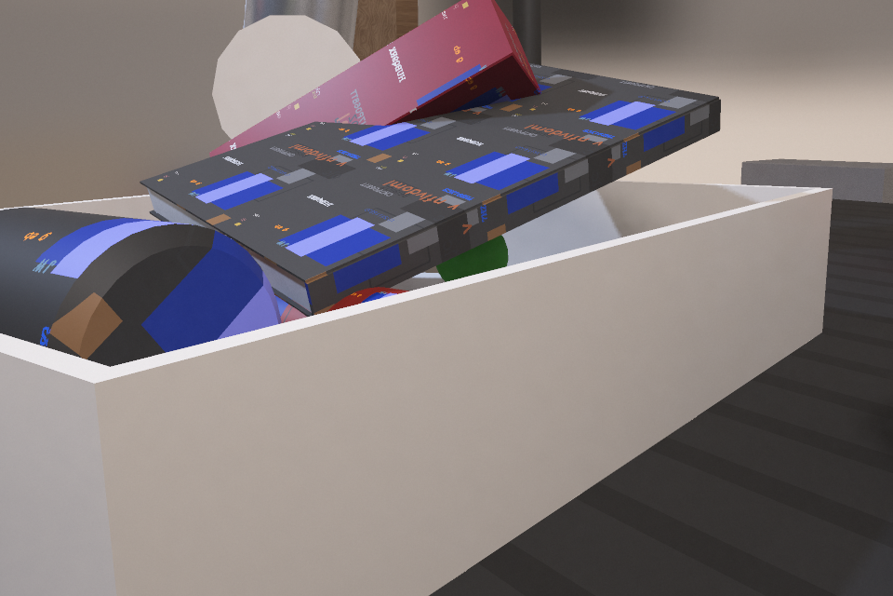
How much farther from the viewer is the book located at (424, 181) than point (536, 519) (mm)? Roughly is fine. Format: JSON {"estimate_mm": 105}
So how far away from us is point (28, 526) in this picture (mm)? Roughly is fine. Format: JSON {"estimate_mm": 165}
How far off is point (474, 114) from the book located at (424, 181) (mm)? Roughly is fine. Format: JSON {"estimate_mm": 83}
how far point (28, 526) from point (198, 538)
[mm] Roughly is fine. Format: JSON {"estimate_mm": 34}
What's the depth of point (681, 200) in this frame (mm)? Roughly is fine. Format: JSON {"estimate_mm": 488}
